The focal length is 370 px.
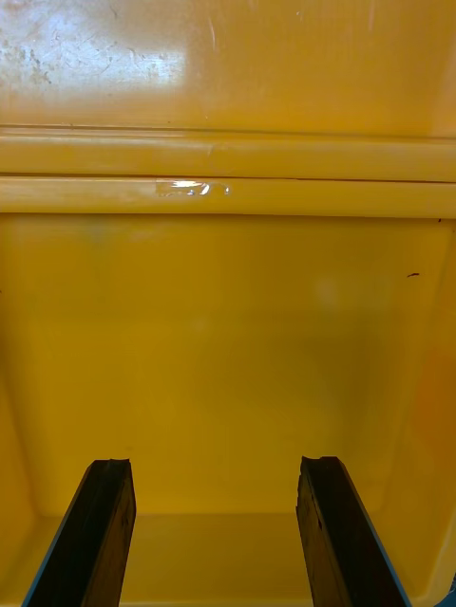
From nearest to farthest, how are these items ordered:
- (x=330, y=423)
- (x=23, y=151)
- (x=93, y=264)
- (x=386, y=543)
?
(x=23, y=151), (x=93, y=264), (x=330, y=423), (x=386, y=543)

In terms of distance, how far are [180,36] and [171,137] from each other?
0.076m

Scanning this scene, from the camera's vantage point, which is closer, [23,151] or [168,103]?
[23,151]

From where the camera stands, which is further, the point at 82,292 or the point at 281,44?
the point at 82,292

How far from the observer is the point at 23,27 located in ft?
0.617

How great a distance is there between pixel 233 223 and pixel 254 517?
9.99 inches

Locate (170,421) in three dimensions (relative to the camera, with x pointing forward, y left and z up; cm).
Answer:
(28.1, 3.6, -9.6)

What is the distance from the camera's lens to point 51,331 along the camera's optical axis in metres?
0.251

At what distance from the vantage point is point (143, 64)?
195mm

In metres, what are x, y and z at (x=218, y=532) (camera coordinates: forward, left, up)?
(0.309, 0.001, -0.199)

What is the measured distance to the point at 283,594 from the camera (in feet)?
0.890

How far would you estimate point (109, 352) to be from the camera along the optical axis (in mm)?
258

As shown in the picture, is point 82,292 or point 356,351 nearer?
point 82,292

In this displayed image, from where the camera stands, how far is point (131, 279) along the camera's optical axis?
0.239 meters

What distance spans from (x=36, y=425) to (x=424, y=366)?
0.290 meters

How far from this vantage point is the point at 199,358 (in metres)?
0.262

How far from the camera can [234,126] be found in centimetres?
20.8

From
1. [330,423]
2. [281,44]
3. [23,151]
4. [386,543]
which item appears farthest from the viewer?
[386,543]

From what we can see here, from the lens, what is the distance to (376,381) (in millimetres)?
273

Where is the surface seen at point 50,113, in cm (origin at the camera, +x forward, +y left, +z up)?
(20.3, 9.2, 9.9)

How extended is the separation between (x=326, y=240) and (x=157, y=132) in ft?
0.389

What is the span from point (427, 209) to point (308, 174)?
5.6 cm

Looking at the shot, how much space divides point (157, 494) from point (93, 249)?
8.31 inches
